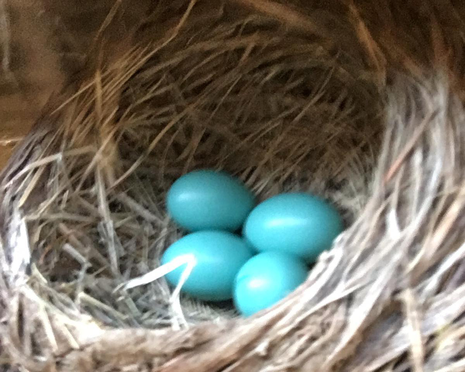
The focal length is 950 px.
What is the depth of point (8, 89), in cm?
30.5
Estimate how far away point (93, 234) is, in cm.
28.5
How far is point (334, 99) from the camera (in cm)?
30.1
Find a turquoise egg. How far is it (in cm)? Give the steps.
Location: (293, 225)
Edges: (244, 225), (342, 225)
Size in the image = 342 - 244 = 98 px
Actual size: about 2.8 cm
Distance from the camera = focal length * actual size / size in the image = 950 * 2.8 / 98 = 27.1 cm
